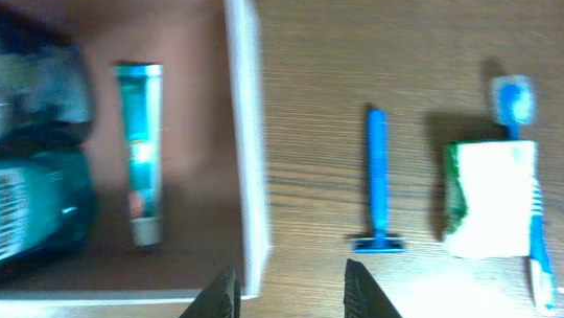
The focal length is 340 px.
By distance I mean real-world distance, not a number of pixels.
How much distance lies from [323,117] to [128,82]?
0.527 ft

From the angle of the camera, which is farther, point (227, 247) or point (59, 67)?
point (227, 247)

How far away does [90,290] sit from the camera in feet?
0.711

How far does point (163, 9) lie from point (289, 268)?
223 mm

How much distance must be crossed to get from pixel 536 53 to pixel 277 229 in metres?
0.246

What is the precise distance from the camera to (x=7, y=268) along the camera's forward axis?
235 mm

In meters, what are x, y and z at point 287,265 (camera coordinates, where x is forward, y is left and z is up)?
(0.286, -0.005, -0.090)

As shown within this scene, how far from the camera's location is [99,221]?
11.57 inches

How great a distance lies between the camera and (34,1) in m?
0.215

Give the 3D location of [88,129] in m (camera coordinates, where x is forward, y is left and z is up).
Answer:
(0.279, 0.162, 0.025)

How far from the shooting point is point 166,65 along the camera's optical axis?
28.1cm

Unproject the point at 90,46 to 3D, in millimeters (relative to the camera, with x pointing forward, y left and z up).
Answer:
(283, 163, 95)

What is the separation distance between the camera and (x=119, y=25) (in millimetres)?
265

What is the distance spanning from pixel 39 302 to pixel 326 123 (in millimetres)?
231

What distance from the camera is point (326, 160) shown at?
278 millimetres

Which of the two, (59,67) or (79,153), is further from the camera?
(79,153)

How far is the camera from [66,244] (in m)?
0.275

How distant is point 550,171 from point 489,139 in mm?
54

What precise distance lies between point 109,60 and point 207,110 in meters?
0.095

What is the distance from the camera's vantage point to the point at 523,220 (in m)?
0.243
